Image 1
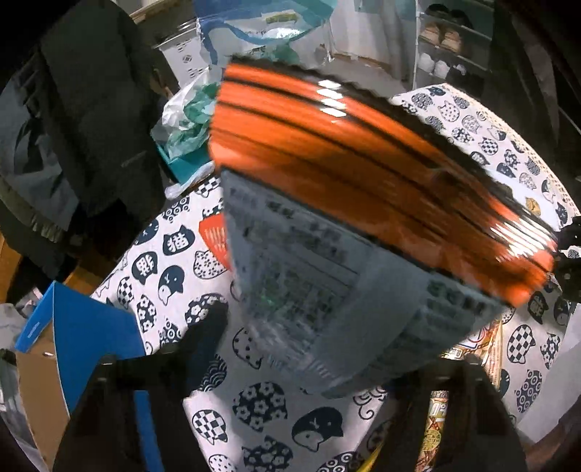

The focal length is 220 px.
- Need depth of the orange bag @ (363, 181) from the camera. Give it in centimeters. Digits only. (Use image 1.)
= 3.5
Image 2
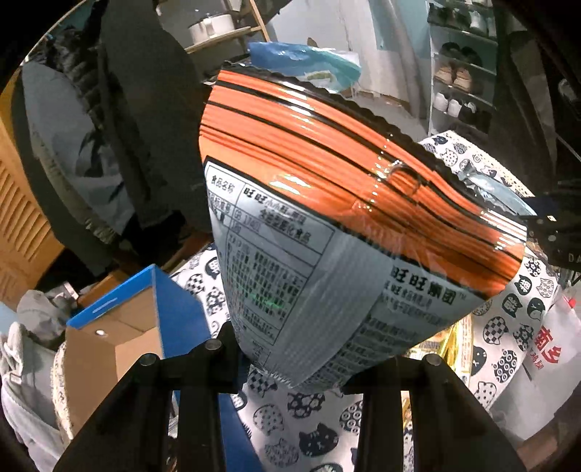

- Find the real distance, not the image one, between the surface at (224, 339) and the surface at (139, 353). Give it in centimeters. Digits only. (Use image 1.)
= 10.4
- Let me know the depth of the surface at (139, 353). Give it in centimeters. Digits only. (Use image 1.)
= 16.8
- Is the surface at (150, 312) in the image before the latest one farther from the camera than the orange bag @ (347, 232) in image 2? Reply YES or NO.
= YES
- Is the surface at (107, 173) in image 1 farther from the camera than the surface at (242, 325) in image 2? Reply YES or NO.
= YES
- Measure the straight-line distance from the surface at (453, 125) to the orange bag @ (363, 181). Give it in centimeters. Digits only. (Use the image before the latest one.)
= 36.7
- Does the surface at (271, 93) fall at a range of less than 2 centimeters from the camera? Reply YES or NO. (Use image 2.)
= NO
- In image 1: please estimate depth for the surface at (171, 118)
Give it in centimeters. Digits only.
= 34.2
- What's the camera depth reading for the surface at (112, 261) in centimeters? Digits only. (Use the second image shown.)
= 48.1
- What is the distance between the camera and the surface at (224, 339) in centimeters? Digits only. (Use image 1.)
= 16.3
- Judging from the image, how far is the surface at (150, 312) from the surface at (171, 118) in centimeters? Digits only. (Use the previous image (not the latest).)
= 36.4
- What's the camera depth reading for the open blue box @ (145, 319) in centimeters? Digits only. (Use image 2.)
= 26.3
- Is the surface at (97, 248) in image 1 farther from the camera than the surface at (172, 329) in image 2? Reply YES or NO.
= YES
